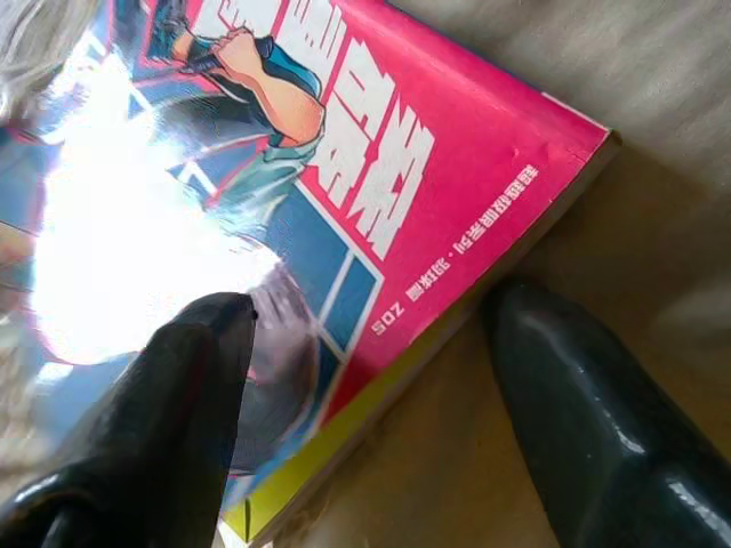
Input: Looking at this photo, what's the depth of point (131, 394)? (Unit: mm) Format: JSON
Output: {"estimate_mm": 60}
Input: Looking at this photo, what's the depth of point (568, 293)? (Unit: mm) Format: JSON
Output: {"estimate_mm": 84}
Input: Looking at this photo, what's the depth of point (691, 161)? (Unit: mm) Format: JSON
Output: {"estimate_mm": 78}
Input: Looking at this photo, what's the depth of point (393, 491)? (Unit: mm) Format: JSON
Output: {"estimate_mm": 99}
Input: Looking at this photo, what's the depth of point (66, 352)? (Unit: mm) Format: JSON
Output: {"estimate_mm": 158}
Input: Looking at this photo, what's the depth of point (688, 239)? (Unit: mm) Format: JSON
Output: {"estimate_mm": 78}
